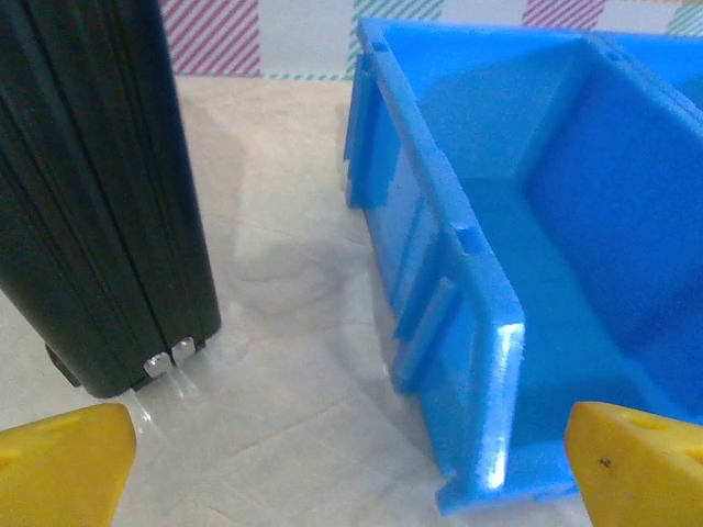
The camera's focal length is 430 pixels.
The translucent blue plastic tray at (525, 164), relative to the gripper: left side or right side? right
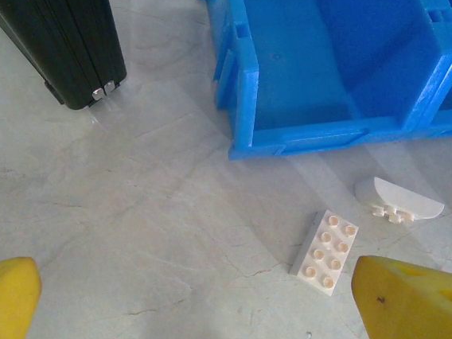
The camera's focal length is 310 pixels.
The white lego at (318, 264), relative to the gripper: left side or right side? right
